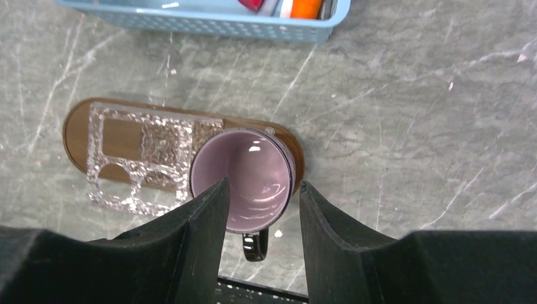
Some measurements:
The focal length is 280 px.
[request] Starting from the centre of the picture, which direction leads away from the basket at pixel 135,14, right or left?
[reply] Right.
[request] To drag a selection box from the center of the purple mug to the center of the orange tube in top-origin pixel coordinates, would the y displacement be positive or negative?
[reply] Negative.
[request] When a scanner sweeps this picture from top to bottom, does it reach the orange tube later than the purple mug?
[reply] No.
